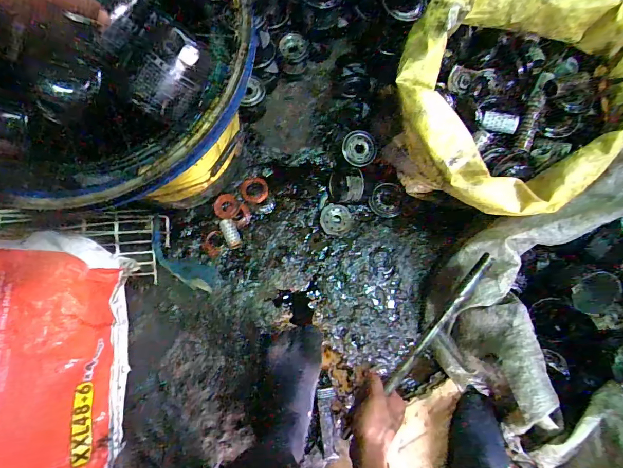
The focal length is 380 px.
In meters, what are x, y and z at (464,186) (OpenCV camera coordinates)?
(0.207, -0.064, 0.515)

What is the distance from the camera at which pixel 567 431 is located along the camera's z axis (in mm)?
535

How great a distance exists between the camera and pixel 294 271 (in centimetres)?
72.2

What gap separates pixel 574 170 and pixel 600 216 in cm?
8.0

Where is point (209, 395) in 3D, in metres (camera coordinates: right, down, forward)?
(-0.179, 0.284, 0.670)

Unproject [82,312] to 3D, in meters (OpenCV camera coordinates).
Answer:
(-0.304, 0.104, 0.505)

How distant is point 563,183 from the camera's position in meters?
0.50

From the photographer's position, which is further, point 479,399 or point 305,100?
point 305,100

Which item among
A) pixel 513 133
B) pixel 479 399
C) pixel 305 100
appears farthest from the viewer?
pixel 305 100

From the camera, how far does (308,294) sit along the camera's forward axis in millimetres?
718

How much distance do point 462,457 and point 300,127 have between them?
65.5 cm

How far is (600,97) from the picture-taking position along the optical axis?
566 mm

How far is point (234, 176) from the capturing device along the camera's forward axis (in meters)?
0.74

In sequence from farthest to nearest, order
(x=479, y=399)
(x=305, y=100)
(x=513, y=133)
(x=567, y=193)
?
(x=305, y=100)
(x=479, y=399)
(x=513, y=133)
(x=567, y=193)

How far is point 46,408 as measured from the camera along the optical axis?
1.530 feet

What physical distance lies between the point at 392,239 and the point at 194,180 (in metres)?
0.38

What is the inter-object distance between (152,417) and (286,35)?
734 mm

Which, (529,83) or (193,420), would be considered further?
(193,420)

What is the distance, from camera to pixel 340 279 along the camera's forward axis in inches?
28.32

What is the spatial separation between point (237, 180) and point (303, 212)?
0.14m

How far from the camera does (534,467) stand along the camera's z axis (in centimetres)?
61.6

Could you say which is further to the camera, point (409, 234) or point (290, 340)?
point (409, 234)

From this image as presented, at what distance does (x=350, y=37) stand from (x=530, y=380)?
642 millimetres
